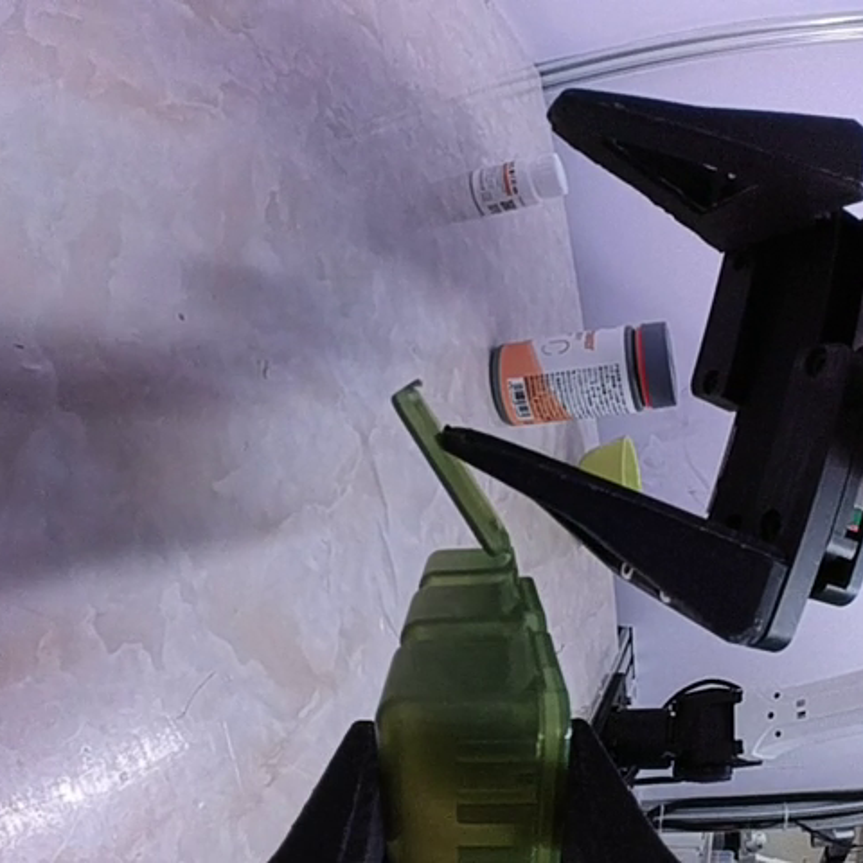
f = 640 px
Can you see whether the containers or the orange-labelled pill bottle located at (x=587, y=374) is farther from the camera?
The orange-labelled pill bottle is further.

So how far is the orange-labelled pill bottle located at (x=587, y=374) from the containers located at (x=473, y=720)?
About 0.306 metres apart.

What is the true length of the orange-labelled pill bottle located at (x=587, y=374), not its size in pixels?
0.109 metres, roughly.

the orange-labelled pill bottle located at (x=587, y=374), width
0.049 metres or so.

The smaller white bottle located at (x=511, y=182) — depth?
I'd say 0.390 metres.

